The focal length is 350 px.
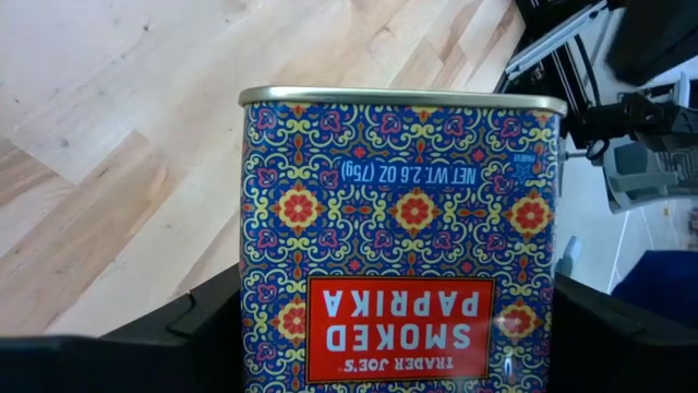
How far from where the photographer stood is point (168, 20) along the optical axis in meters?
0.24

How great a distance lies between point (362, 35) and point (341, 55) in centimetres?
3.7

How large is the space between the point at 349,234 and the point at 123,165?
0.714ft

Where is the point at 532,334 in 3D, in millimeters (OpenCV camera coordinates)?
(36, 27, 70)

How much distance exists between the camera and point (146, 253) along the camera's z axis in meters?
0.23

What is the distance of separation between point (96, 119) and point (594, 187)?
11.443 ft

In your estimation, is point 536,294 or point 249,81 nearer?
point 536,294

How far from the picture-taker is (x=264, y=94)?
0.207ft

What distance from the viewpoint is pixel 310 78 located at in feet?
1.02

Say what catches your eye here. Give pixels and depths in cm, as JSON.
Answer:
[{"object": "smoked paprika tin", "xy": [398, 236], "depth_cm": 6.7}]

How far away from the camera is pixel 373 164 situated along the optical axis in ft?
0.21

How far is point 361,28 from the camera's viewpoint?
0.35 m

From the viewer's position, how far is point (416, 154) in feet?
0.21

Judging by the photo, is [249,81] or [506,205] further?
[249,81]

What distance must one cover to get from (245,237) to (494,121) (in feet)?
0.17

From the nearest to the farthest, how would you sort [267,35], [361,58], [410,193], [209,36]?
[410,193]
[209,36]
[267,35]
[361,58]

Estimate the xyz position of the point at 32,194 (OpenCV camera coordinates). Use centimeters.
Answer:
(-18.1, -0.3, 19.8)

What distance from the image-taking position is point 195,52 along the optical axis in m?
0.25
